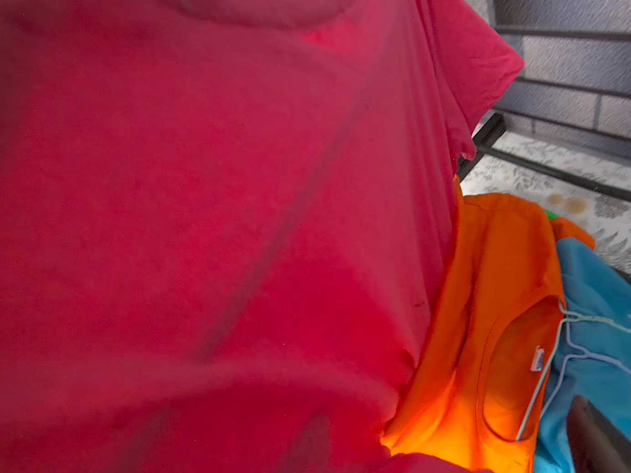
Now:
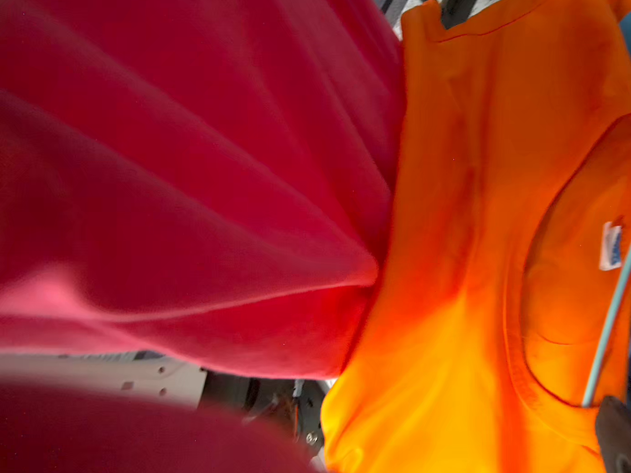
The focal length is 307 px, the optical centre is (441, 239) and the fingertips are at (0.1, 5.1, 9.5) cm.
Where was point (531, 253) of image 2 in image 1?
[495, 351]
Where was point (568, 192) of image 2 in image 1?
[518, 322]
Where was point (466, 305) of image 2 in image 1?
[457, 376]
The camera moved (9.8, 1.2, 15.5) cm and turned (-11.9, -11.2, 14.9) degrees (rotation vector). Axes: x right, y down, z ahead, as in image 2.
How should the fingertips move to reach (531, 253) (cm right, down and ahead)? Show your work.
Match in image 1: (495, 351)
Lens distortion: small
Without the rotation = (495, 351) rotated by (11.9, 11.2, -14.9) degrees = (575, 263)
Shift in x = 575 − 531 = 44 px
Pixels from centre = 575 − 441 = 134 px
Depth = (focal length × move right − pixels from centre × move ahead) ÷ shift = (307 × 9.8 − 134 × 15.5) ÷ 44 = (3008.6 − 2077) ÷ 44 = 931.6 ÷ 44 = 21.2 cm
Right of the camera = (x − centre x) × depth ÷ focal length = (531 − 441) × 21.2 ÷ 307 = 6.2 cm
Down from the camera = (y − centre y) × depth ÷ focal length = (253 − 239) × 21.2 ÷ 307 = 1.0 cm
Offset = (right, down, depth) − fingertips = (6.2, 1.0, 21.2) − (0.1, 5.1, 9.5) = (6.1, -4.1, 11.7) cm
Would closing now pinch that exact spot? no
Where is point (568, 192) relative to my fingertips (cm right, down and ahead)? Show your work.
Match in image 1: (518, 322)
Lens distortion: small, but non-square pixels can throw off triangulation
Depth ≈ 21.5 cm
Right of the camera ≈ 8.9 cm
Down from the camera ≈ -3.1 cm
Offset = (right, down, depth) − fingertips = (8.9, -3.1, 21.5) − (0.1, 5.1, 9.5) = (8.8, -8.2, 12.0) cm
Would closing now pinch that exact spot? no
